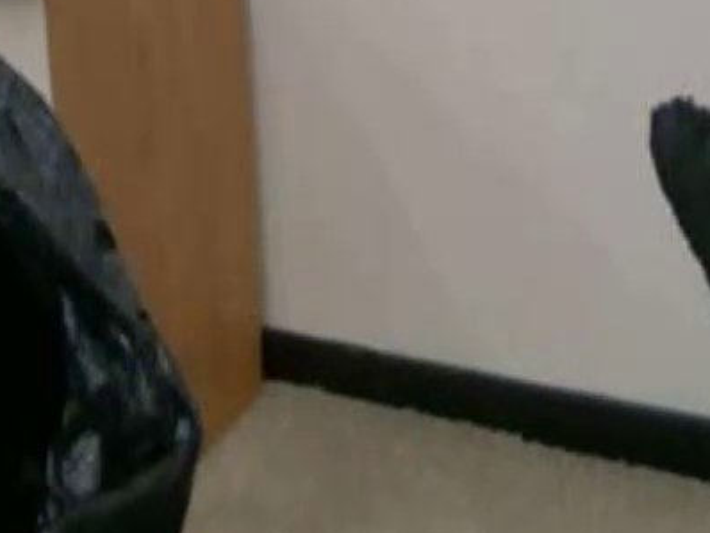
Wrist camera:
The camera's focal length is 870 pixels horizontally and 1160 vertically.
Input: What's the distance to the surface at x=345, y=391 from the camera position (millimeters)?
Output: Roughly 1070 mm
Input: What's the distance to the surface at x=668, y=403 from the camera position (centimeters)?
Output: Roughly 92.8 cm
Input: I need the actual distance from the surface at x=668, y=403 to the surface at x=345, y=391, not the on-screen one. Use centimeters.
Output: Roughly 34.6 cm
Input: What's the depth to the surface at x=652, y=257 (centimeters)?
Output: Roughly 89.9 cm
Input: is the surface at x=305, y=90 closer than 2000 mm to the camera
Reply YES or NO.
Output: YES
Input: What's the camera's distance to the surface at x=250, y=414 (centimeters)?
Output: Roughly 103.9 cm
